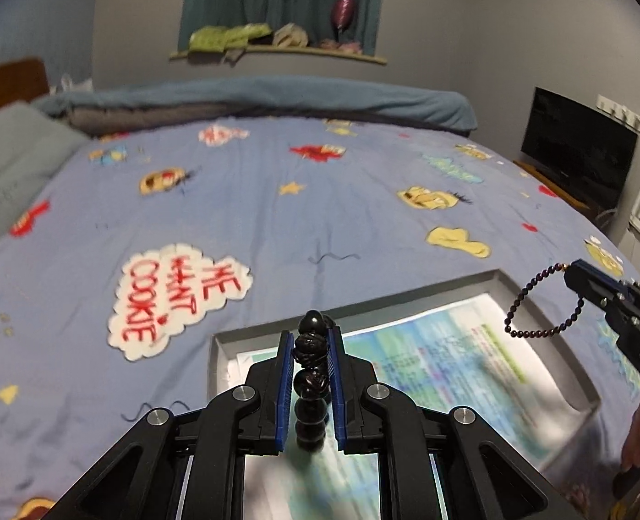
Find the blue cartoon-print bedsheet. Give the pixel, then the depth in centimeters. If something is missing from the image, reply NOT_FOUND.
266,204, 40.7 centimetres
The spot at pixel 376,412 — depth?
around 6.8 centimetres
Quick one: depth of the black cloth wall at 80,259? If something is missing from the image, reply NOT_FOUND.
NOT_FOUND
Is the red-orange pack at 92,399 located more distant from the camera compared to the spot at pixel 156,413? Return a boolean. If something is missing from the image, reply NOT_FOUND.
NOT_FOUND
